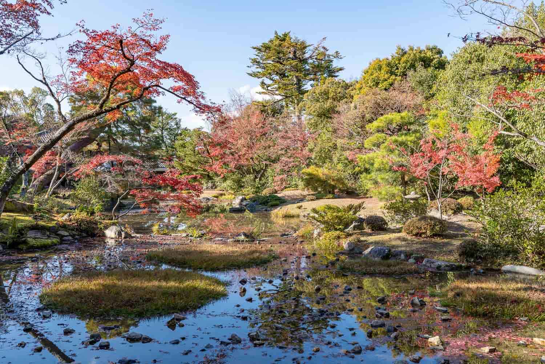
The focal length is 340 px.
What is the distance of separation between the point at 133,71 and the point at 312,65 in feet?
103

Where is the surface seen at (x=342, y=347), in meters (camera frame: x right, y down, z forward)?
(0.95, 2.24, 4.68)

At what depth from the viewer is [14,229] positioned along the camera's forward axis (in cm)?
1138

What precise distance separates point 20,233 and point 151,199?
4.72m

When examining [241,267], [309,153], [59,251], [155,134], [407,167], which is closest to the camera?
[241,267]

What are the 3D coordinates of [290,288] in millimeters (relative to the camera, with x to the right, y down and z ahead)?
(383, 2272, 7332)

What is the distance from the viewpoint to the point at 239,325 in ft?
18.0

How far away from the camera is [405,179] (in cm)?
2050

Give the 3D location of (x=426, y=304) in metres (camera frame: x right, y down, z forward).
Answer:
(2.82, 2.24, 6.31)

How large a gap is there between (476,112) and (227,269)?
14630 millimetres

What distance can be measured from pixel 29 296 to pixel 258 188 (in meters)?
23.5

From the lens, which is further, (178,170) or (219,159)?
(219,159)

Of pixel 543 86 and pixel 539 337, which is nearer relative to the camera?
pixel 539 337

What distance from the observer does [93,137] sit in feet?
91.7

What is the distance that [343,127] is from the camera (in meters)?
26.4

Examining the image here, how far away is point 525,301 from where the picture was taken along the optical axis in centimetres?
585

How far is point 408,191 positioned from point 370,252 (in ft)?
39.4

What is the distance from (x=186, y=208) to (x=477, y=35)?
1180 cm

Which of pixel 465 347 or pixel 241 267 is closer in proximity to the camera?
pixel 465 347

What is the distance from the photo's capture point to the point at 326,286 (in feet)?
24.8

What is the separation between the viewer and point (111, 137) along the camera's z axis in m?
29.5

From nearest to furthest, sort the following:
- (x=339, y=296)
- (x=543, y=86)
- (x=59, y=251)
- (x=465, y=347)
(x=465, y=347)
(x=339, y=296)
(x=59, y=251)
(x=543, y=86)

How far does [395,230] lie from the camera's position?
43.2 feet
